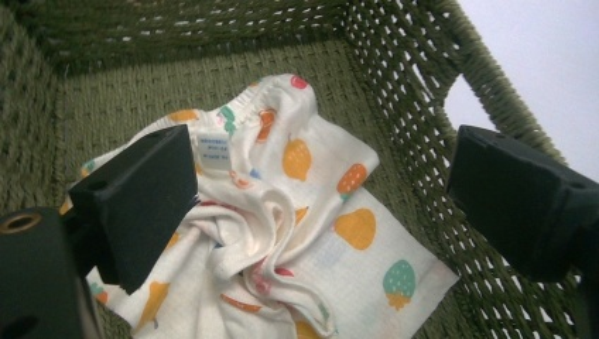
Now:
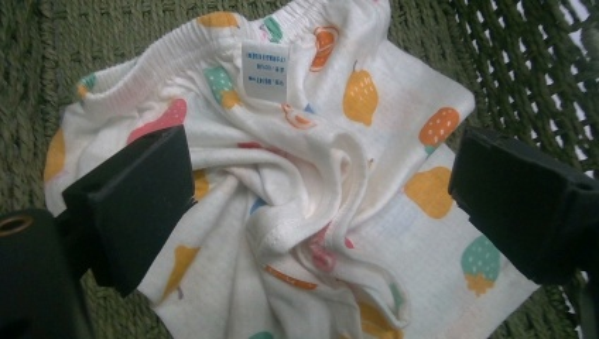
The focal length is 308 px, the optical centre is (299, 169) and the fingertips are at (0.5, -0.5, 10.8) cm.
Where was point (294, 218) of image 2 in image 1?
[237, 254]
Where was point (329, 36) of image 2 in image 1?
[270, 115]
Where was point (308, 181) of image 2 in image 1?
[254, 227]
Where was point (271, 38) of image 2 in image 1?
[226, 121]
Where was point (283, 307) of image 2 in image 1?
[235, 327]
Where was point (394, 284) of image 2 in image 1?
[320, 302]
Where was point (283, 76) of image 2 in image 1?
[226, 153]
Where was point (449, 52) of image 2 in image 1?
[368, 119]
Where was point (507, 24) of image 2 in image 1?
[398, 100]
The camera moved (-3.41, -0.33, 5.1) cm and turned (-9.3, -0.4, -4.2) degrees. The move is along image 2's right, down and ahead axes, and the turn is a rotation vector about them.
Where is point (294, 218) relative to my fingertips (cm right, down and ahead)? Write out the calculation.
In image 1: (237, 254)
Lens distortion: small
With the camera's turn undone = (237, 254) rotated by (9.3, 0.4, 4.2) degrees = (237, 198)
Shift in x = 237 - 294 = -57 px
Pixels from centre = 237 - 299 = -62 px
Depth = (focal length * move right - pixels from centre * move ahead) / shift = (308 * (-3.41) - (-62) * 5.1) / (-57) = (-1050.28 - (-316.2)) / (-57) = -734.08 / (-57) = 12.9 cm
Right of the camera = (x - centre x) * depth / focal length = (294 - 299) * 12.9 / 308 = -0.2 cm
Down from the camera = (y - centre y) * depth / focal length = (218 - 169) * 12.9 / 308 = 2.1 cm
Offset = (right, down, depth) - fingertips = (-0.2, 2.1, 12.9) - (0.5, -0.5, 10.8) = (-0.7, 2.6, 2.1) cm
Would closing now pinch that exact spot? no
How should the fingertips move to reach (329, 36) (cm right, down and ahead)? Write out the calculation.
In image 1: (270, 115)
Lens distortion: small
With the camera's turn undone = (270, 115) rotated by (9.3, 0.4, 4.2) degrees = (277, 60)
Shift in x = 277 - 329 = -52 px
Pixels from centre = 277 - 299 = -22 px
Depth = (focal length * move right - pixels from centre * move ahead) / shift = (308 * (-3.41) - (-22) * 5.1) / (-52) = (-1050.28 - (-112.2)) / (-52) = -938.08 / (-52) = 18.0 cm
Right of the camera = (x - centre x) * depth / focal length = (329 - 299) * 18.0 / 308 = 1.8 cm
Down from the camera = (y - centre y) * depth / focal length = (36 - 169) * 18.0 / 308 = -7.8 cm
Offset = (right, down, depth) - fingertips = (1.8, -7.8, 18.0) - (0.5, -0.5, 10.8) = (1.3, -7.3, 7.2) cm
Would closing now pinch that exact spot? no
